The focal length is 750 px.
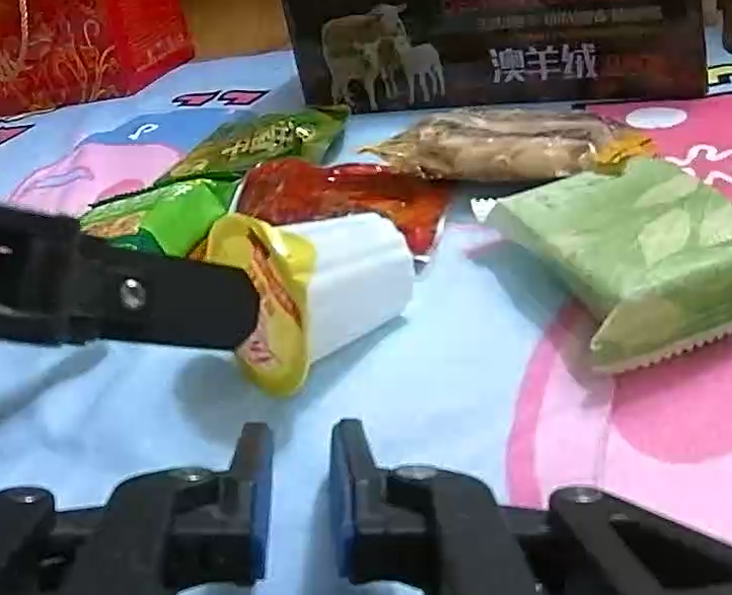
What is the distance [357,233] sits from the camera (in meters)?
0.186

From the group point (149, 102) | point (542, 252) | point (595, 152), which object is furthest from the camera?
point (149, 102)

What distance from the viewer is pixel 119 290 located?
131 mm

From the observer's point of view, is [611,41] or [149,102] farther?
[149,102]

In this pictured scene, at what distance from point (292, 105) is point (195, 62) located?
0.246 meters

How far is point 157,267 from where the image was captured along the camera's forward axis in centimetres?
13.9

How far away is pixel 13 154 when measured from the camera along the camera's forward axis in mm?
444

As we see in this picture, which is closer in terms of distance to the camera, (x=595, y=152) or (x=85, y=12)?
(x=595, y=152)

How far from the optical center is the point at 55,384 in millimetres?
214

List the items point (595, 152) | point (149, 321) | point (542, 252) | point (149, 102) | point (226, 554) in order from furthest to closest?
point (149, 102) > point (595, 152) > point (542, 252) > point (149, 321) > point (226, 554)

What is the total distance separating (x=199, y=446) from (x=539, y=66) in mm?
236

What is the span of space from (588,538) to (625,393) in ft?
0.288

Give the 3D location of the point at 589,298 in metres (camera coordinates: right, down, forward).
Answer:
(0.053, 0.001, 0.174)

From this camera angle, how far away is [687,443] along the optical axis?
5.77 inches

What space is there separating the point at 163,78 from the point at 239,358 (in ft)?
1.396

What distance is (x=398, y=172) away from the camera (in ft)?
0.912

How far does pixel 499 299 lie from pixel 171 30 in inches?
18.51

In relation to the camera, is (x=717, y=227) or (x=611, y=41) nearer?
(x=717, y=227)

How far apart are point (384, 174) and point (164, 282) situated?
15.0cm

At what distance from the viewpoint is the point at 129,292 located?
0.438 ft

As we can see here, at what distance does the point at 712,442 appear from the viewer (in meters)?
0.145

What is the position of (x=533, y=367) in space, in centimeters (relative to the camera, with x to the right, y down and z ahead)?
(4.0, 1.7, 17.8)

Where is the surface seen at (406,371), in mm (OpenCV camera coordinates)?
(10, 18, 187)
